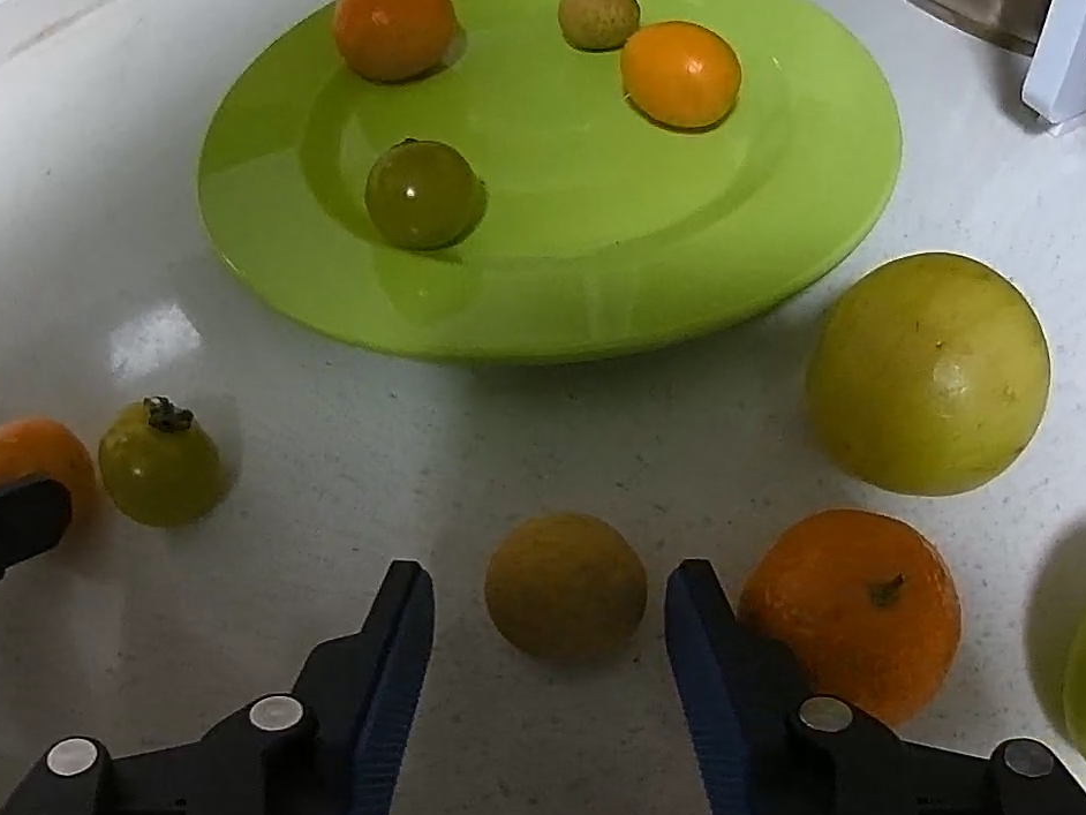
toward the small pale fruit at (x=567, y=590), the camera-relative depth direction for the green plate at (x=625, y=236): closer
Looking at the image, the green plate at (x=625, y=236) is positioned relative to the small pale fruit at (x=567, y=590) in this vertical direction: up.
